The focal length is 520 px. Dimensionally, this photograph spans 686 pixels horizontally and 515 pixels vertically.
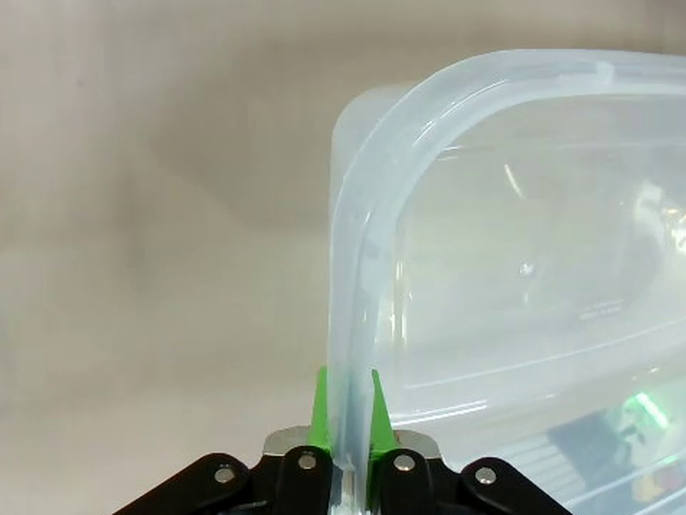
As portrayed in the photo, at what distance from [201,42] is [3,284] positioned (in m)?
0.186

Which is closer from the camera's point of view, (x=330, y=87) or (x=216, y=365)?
(x=330, y=87)

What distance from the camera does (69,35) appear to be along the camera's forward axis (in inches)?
9.16

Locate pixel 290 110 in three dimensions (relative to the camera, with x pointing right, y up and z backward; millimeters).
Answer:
(-29, 82, -282)

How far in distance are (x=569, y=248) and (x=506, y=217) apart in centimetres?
4.2

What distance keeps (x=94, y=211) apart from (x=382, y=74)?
0.595 feet

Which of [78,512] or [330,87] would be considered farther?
[78,512]

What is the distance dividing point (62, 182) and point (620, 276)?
1.026 ft

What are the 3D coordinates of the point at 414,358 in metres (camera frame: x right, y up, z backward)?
(0.034, -0.048, -0.246)

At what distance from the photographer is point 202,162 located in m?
0.279

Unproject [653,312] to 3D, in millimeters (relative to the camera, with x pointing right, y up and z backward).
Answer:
(184, -31, -271)

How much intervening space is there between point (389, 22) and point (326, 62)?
0.144 feet

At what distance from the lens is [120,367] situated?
313 millimetres

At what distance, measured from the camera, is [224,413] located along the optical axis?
34.7 cm

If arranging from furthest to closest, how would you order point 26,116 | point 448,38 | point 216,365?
point 216,365
point 448,38
point 26,116

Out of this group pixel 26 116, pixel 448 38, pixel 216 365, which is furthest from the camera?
pixel 216 365

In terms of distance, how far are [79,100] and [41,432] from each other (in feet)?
0.764

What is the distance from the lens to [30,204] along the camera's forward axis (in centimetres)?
26.0

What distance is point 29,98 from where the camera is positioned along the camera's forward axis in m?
0.238

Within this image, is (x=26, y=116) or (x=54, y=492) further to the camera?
(x=54, y=492)

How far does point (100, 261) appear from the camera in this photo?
0.284 m

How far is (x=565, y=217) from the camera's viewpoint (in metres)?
0.243

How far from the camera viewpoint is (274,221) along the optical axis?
304mm
